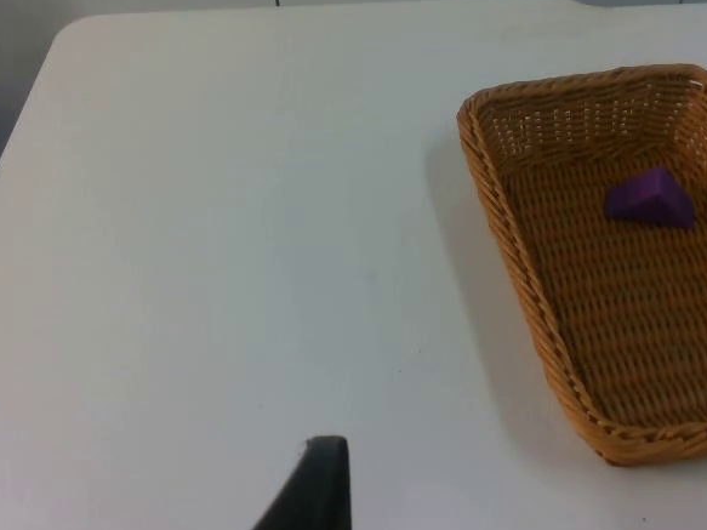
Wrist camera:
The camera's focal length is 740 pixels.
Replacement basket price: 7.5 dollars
(1) From this vantage point, how far off is pixel column 547, row 358? Use a full sentence.
Solution: From the lens, pixel column 547, row 358 is about 40.2 centimetres away.
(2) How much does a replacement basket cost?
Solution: A replacement basket costs 7.5 dollars.
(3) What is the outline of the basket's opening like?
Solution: Rectangular with rounded corners
(4) which is nearer, pixel column 132, row 409 or pixel column 268, row 132
Use a full sentence.
Solution: Of pixel column 132, row 409 and pixel column 268, row 132, the camera is closer to pixel column 132, row 409.
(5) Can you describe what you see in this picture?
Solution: A brown woven basket with a small purple block inside sits on the right of a white table, and a dark gripper tip shows at the bottom edge.
(6) What's the camera depth reading for the block at column 648, row 200? Use a full sentence.
Solution: The scene depth at the block at column 648, row 200 is 51.0 centimetres.
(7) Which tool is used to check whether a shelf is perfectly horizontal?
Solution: A spirit level
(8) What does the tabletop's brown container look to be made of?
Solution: It looks like it is made of woven wicker.
(9) Please report the distance between the lens and pixel column 78, row 169. Use a full sentence.
Solution: From where the picture was taken, pixel column 78, row 169 is about 61.7 centimetres away.
